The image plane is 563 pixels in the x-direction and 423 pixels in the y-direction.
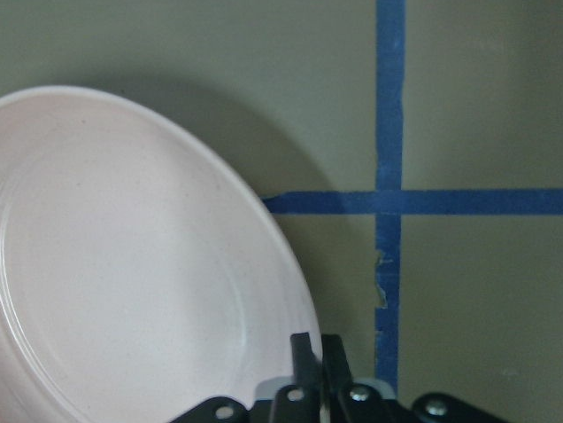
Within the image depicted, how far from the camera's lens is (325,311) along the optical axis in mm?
182

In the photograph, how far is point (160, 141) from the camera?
0.501 feet

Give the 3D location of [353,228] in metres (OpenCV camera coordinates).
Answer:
(0.030, 0.007, 0.168)

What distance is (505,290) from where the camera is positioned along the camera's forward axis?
0.530 ft

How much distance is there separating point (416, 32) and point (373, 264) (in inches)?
3.52

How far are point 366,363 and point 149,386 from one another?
105 millimetres

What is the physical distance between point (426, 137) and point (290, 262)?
0.224 feet

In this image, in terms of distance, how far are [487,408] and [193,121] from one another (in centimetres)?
17.6

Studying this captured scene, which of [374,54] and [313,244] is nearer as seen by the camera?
[374,54]

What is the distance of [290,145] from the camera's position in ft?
0.541

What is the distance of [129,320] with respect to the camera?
0.194 metres

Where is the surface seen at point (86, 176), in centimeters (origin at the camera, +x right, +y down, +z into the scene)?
(-8.2, -1.5, 17.3)

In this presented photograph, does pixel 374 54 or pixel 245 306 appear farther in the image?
pixel 245 306

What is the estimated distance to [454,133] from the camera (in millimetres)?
150

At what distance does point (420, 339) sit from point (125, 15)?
7.14 inches

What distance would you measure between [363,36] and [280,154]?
5.3 centimetres

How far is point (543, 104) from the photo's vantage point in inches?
5.54

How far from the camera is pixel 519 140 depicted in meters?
0.146

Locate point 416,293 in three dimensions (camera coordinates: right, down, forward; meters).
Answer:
(0.056, 0.034, 0.170)

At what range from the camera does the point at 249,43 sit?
158 millimetres

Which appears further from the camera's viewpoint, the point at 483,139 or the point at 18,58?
the point at 18,58
